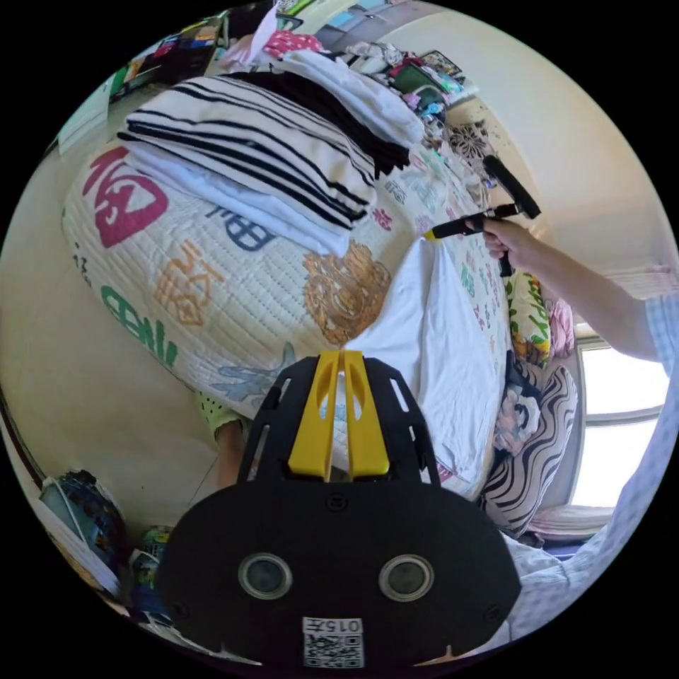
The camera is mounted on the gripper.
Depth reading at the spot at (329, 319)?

22.7 cm

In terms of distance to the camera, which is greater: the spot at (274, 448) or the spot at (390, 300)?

the spot at (390, 300)

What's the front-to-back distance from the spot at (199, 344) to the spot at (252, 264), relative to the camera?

2.6 cm

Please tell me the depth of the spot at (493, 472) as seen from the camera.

65.9 cm

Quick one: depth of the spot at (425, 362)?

33.9 cm

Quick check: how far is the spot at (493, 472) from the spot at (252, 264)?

114.8 cm

